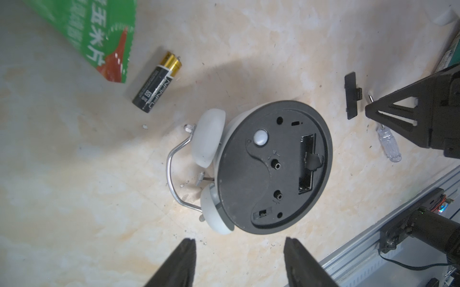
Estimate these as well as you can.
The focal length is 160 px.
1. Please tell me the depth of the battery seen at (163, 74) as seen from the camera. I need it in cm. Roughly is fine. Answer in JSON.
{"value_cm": 13}
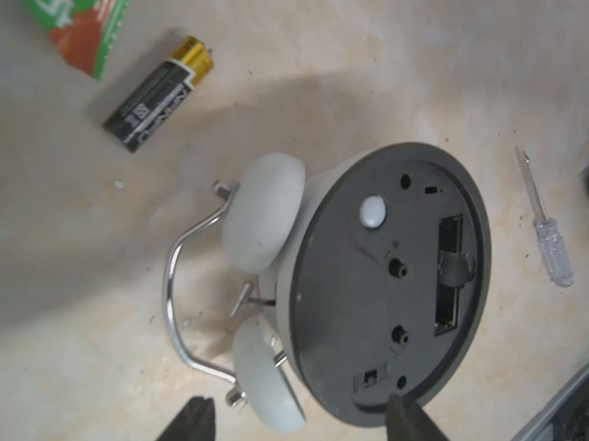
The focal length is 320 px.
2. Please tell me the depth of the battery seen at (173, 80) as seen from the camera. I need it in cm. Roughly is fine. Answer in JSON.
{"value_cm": 12}
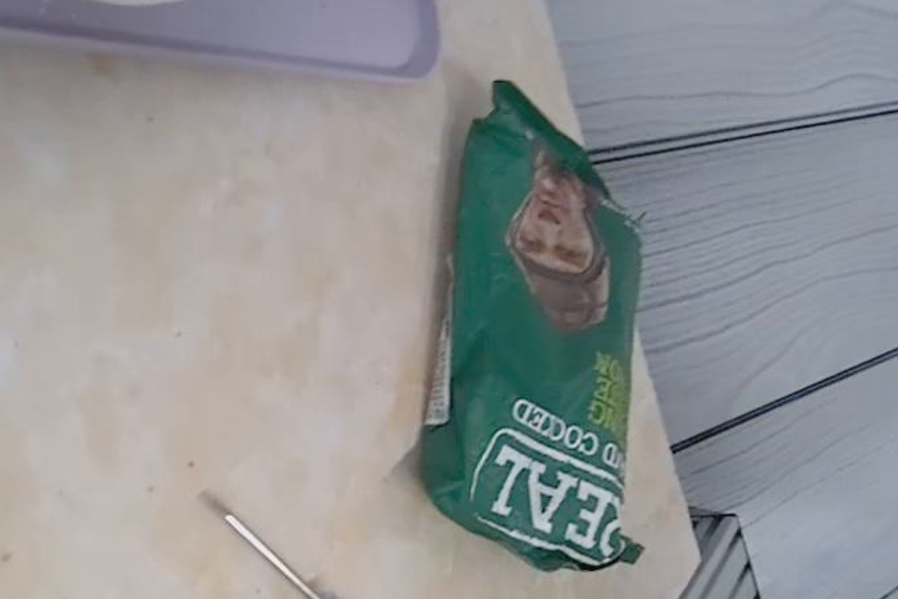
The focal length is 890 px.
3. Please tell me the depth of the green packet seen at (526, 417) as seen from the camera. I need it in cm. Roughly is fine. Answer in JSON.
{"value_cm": 46}
